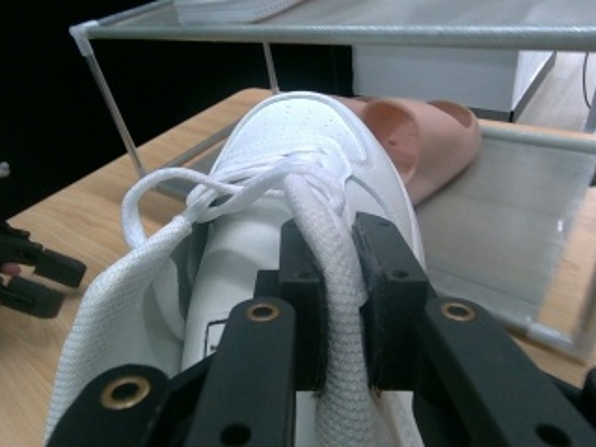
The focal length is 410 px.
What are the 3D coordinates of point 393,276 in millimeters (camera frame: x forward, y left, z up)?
(76, -18, -10)

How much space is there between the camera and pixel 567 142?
0.415 m

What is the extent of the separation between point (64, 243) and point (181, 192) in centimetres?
13.9

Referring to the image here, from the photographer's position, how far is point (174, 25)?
329 millimetres

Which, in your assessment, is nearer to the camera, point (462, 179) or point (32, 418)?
point (32, 418)

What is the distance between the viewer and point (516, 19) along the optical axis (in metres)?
0.185

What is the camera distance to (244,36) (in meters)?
0.269

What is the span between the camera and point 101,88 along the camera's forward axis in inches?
17.54

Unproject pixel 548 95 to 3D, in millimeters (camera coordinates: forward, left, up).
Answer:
(1833, -1148, 585)

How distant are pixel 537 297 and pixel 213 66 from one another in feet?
4.337

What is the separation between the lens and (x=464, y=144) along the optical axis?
0.404 m

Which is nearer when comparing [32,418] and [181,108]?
[32,418]

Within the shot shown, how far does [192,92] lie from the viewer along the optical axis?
52.24 inches

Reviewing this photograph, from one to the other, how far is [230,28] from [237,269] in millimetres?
212

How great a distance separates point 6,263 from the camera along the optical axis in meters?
0.349

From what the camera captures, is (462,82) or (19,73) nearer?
(19,73)

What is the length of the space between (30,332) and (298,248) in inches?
14.12
